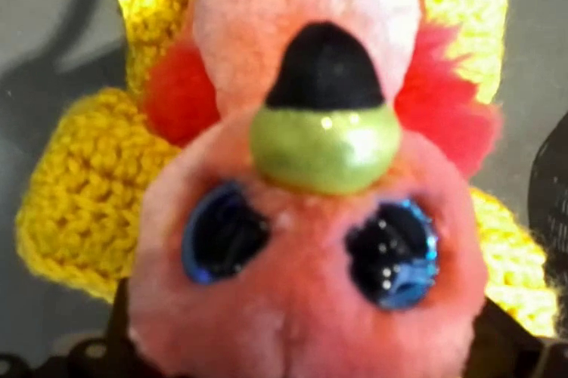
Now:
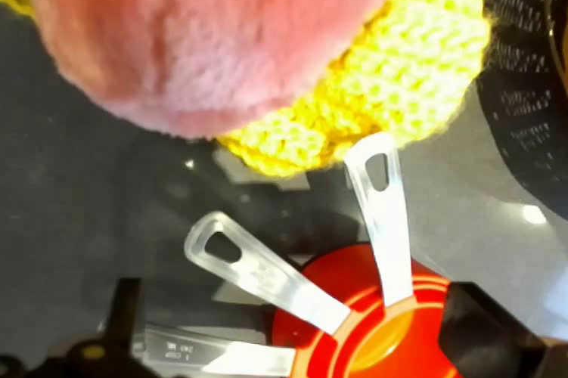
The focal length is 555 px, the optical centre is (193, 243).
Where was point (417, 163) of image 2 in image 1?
out of view
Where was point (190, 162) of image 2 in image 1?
out of view
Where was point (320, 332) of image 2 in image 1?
out of view
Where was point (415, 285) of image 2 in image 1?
out of view
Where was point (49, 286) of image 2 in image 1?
out of view
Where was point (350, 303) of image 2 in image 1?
out of view
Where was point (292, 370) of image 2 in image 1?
out of view
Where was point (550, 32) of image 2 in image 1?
out of view
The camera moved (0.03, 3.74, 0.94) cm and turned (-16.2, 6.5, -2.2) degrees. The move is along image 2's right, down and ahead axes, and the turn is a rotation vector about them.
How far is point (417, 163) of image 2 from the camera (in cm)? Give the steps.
Same point in image 1: out of view, so can't triangulate
Depth ~ 26.0 cm
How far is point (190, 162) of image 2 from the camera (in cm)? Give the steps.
Same point in image 1: out of view, so can't triangulate
Depth ~ 25.0 cm
